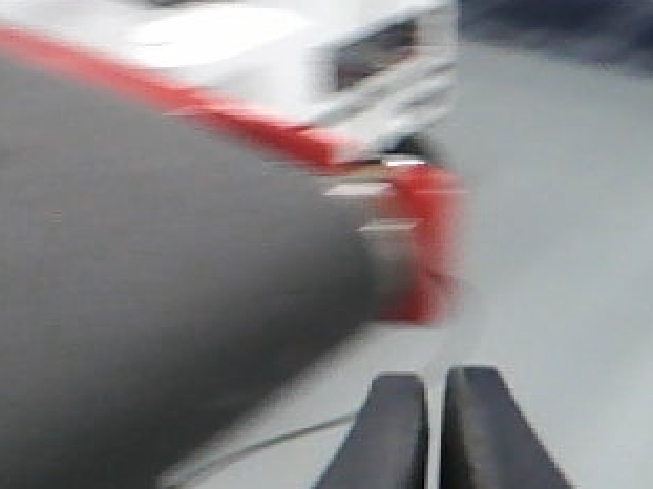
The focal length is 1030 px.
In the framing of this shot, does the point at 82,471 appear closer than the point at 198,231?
Yes

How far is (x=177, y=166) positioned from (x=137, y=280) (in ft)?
0.358

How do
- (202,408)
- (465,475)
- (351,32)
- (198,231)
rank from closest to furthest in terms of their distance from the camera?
(465,475), (202,408), (198,231), (351,32)

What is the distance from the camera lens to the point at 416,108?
6.655ft

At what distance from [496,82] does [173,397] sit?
2.504m

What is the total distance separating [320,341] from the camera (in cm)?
53.1

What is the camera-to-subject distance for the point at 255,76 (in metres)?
1.641

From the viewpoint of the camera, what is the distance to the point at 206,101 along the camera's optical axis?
69.2 cm

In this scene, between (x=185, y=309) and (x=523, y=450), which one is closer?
(x=523, y=450)

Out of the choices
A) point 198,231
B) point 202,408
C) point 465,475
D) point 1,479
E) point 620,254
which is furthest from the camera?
point 620,254

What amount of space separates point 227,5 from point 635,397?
35.88 inches

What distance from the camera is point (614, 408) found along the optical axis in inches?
64.01

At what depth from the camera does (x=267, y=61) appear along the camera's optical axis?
1650 mm

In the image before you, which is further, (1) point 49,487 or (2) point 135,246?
(2) point 135,246

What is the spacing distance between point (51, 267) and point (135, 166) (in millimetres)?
103

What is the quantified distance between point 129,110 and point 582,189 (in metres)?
1.756

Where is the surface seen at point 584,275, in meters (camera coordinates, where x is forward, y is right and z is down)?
(1.962, 0.495, 0.062)

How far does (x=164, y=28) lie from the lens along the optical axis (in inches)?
63.29

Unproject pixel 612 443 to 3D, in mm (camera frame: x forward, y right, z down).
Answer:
(1558, 431, 302)

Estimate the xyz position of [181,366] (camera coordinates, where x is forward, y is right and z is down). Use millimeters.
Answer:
(466, -62, 52)

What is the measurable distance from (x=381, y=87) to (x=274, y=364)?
4.781ft

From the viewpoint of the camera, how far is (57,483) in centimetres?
42.5

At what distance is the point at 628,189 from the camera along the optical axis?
7.412 feet
